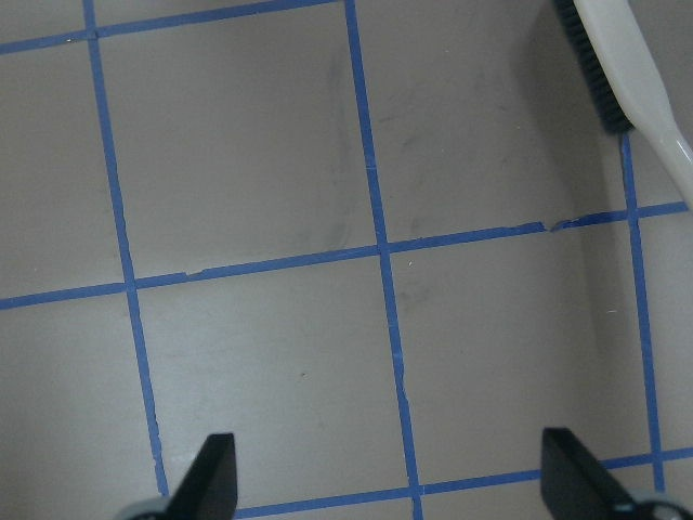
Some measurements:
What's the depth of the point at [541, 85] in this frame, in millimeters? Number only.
470

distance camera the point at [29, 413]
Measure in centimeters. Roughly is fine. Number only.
49

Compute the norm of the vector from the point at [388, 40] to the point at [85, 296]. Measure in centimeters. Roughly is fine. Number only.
38

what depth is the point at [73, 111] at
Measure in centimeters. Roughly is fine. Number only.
47

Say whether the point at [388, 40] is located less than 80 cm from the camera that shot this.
yes

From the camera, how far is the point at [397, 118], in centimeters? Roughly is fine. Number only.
47

